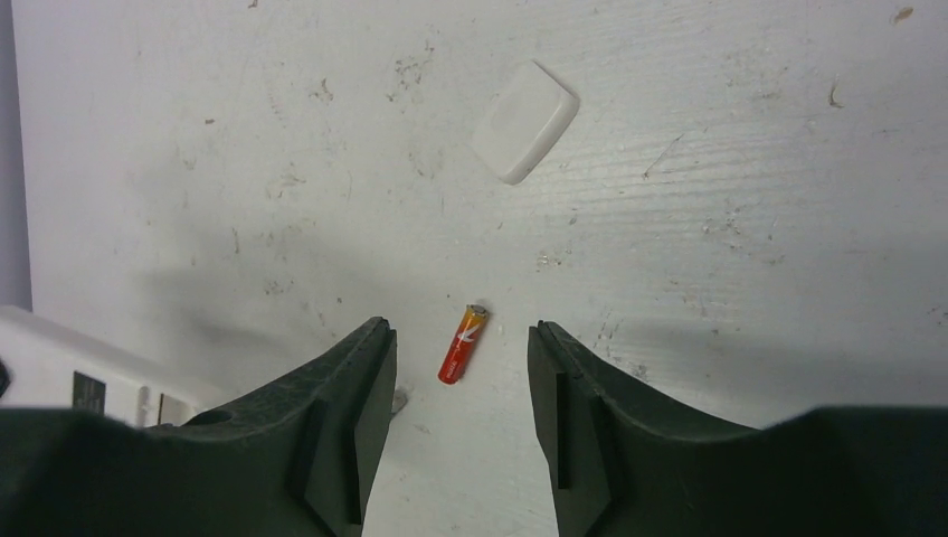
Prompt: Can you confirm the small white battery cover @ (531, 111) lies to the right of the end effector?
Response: yes

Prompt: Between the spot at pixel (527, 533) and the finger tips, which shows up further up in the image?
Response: the finger tips

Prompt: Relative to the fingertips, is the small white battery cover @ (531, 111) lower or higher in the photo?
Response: higher

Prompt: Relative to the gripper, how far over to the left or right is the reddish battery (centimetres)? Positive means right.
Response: 0.6

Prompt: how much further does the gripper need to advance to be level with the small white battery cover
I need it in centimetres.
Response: 11.3

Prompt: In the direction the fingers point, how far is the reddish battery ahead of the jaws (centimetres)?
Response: 5.1

